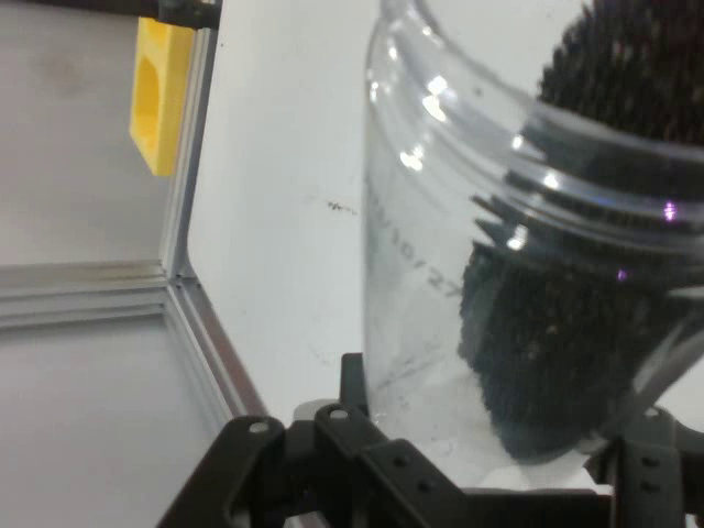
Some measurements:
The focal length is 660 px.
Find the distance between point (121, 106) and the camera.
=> 52.2 in from the camera.
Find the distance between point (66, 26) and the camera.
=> 59.4 in from the camera.
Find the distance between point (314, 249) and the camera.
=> 19.7 in from the camera.
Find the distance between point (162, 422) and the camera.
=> 30.7 in from the camera.
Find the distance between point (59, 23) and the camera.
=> 59.8 in from the camera.
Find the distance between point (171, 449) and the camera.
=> 29.6 in from the camera.
